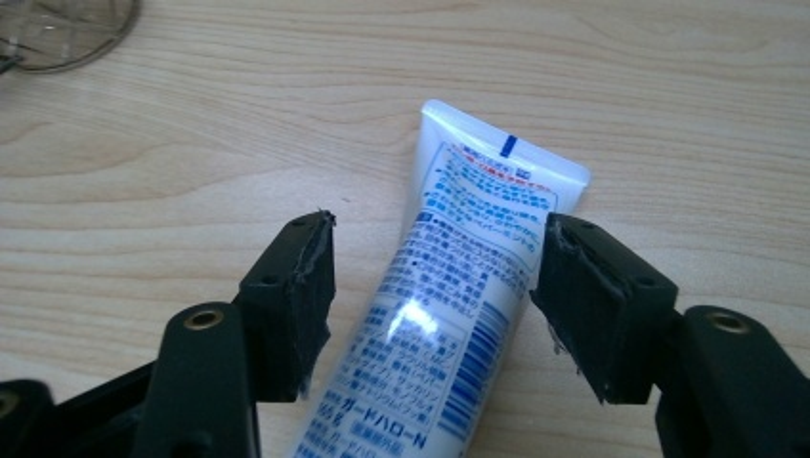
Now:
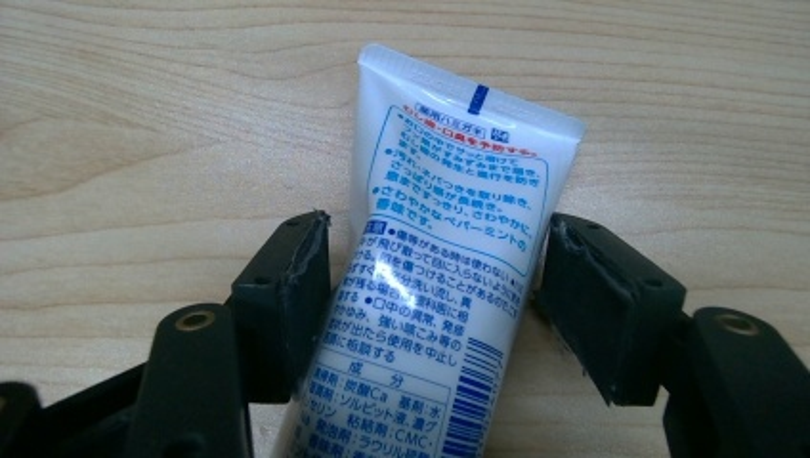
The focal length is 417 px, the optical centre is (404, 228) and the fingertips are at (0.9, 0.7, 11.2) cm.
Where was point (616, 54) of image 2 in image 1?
[604, 115]
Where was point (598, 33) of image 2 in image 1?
[590, 99]
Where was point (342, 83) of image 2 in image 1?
[394, 128]
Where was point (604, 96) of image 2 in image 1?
[594, 145]
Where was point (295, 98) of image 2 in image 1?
[357, 137]
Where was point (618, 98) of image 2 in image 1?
[605, 147]
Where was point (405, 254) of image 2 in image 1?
[443, 237]
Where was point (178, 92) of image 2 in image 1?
[269, 129]
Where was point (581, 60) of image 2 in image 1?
[576, 118]
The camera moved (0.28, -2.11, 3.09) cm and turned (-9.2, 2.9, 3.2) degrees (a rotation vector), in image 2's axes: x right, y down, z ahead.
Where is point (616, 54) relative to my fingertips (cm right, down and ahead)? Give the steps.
Same point in image 1: (604, 115)
Lens distortion: small
With the camera's turn undone = (604, 115) rotated by (9.2, -2.9, -3.2) degrees = (581, 32)
Shift in x = 581 - 616 = -35 px
Pixels from centre = 581 - 404 = 177 px
Depth = (focal length * move right - pixels from centre * move ahead) / shift = (417 * 0.28 - 177 * 3.09) / (-35) = (116.76 - 546.93) / (-35) = -430.17 / (-35) = 12.3 cm
Right of the camera = (x - centre x) * depth / focal length = (616 - 404) * 12.3 / 417 = 6.3 cm
Down from the camera = (y - centre y) * depth / focal length = (54 - 228) * 12.3 / 417 = -5.1 cm
From the fingertips = (right, down, depth) - fingertips = (6.3, -5.1, 12.3) - (0.9, 0.7, 11.2) = (5.4, -5.8, 1.1) cm
Between the fingers? no
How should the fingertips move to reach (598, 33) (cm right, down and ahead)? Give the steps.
Same point in image 1: (590, 99)
Lens distortion: small
With the camera's turn undone = (590, 99) rotated by (9.2, -2.9, -3.2) degrees = (567, 14)
Shift in x = 567 - 598 = -31 px
Pixels from centre = 567 - 404 = 163 px
Depth = (focal length * move right - pixels from centre * move ahead) / shift = (417 * 0.28 - 163 * 3.09) / (-31) = (116.76 - 503.67) / (-31) = -386.91 / (-31) = 12.5 cm
Right of the camera = (x - centre x) * depth / focal length = (598 - 404) * 12.5 / 417 = 5.8 cm
Down from the camera = (y - centre y) * depth / focal length = (33 - 228) * 12.5 / 417 = -5.8 cm
From the fingertips = (right, down, depth) - fingertips = (5.8, -5.8, 12.5) - (0.9, 0.7, 11.2) = (4.9, -6.5, 1.3) cm
Between the fingers? no
